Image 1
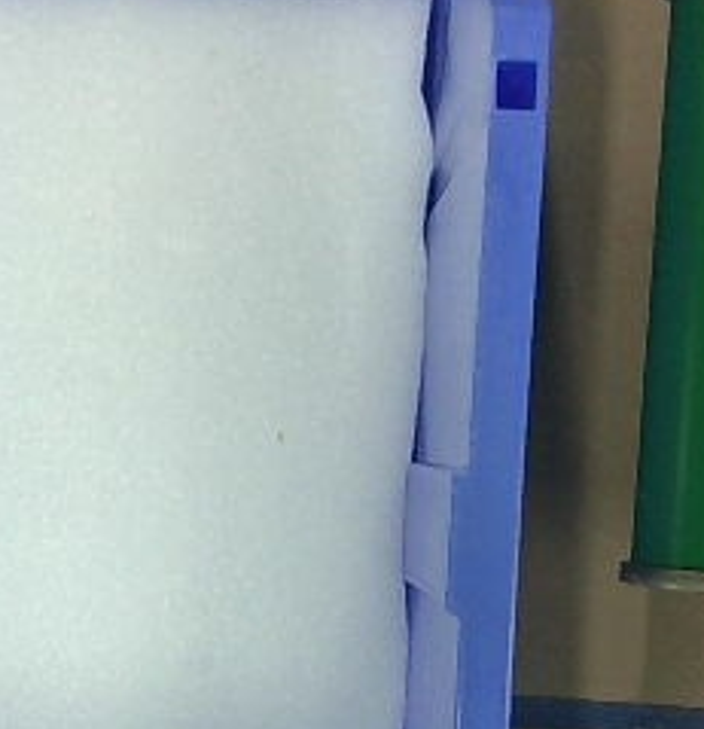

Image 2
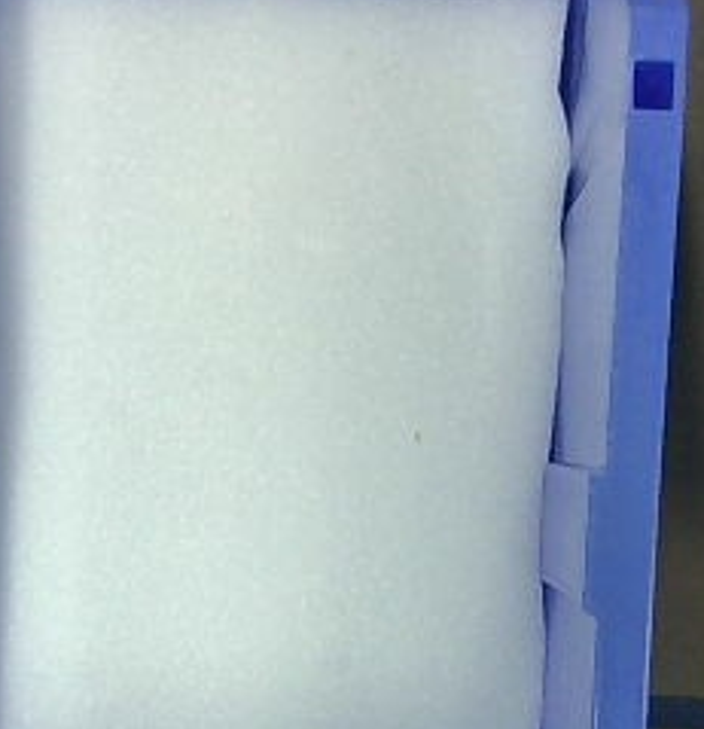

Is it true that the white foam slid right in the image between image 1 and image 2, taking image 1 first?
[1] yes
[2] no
1

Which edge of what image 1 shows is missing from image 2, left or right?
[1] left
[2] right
2

